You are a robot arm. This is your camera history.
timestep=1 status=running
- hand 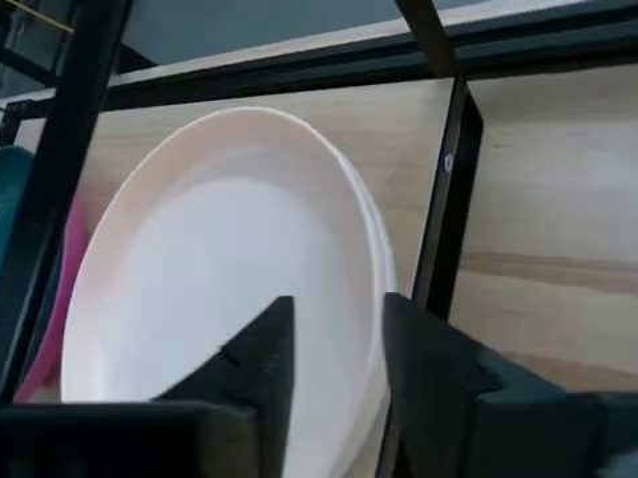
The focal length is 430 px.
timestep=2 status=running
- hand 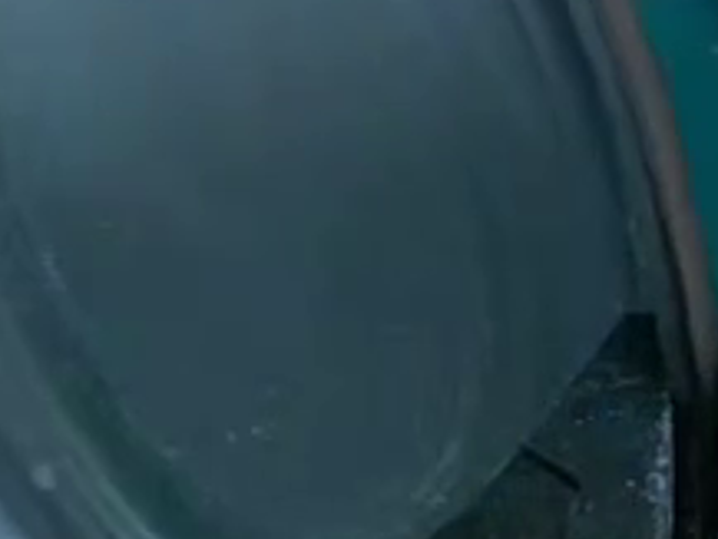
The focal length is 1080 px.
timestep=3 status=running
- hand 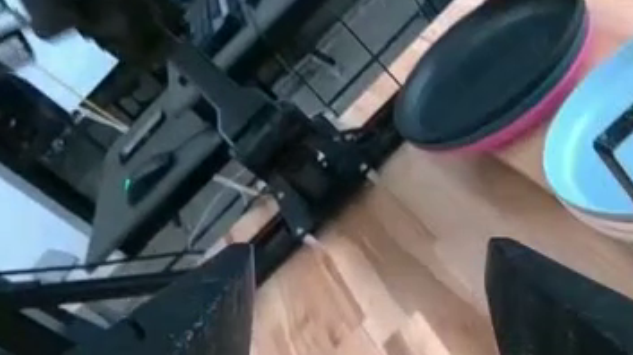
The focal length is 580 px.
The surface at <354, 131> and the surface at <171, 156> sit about 45.7 centimeters from each other.
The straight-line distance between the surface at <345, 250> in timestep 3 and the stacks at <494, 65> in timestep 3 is 25.6 centimeters.
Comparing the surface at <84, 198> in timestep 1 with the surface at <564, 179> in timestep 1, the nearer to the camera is the surface at <564, 179> in timestep 1.
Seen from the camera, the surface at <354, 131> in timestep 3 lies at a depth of 75.6 centimeters.
